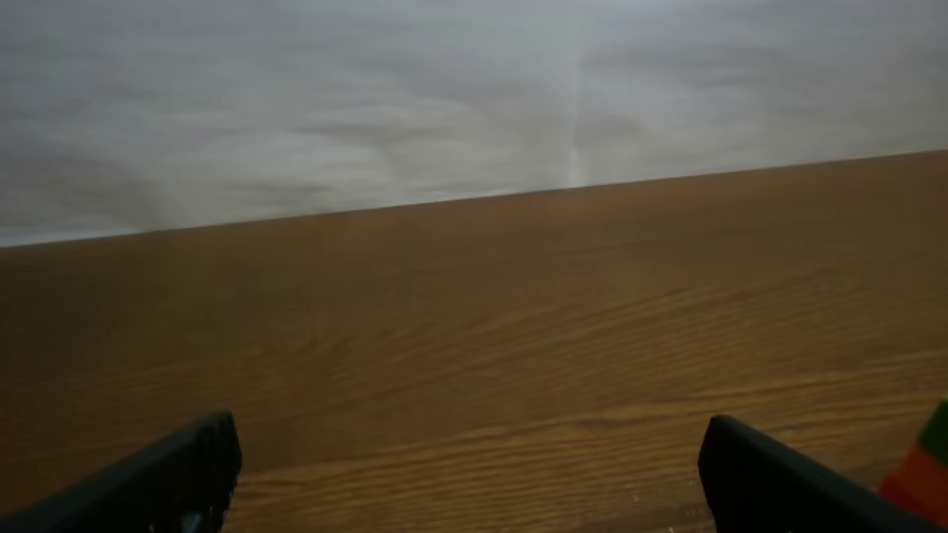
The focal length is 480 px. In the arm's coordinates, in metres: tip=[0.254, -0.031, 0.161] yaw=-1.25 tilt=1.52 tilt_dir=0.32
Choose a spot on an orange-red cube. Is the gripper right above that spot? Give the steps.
Orange-red cube: pixel (913, 490)
Going straight down, the gripper lands: below the image
Error right in the image ~ 0.198 m
Error up in the image ~ 0.088 m
Image right, in the arm's axes = (cos(yaw), sin(yaw)) = (cos(-1.25), sin(-1.25)) = (0.315, -0.949)
Image up, in the arm's axes = (-sin(yaw), cos(yaw)) = (0.949, 0.315)
Move = error right * image right + error up * image up = 0.198 * (0.315, -0.949) + 0.088 * (0.949, 0.315) = (0.146, -0.160) m
Goal = tip + move = (0.254, -0.031) + (0.146, -0.160) = (0.400, -0.191) m
Length of the move = sqrt(0.146**2 + (-0.160)**2) = 0.217 m
Lined up (within 0.02 m)? 0.217 >= 0.02, so no
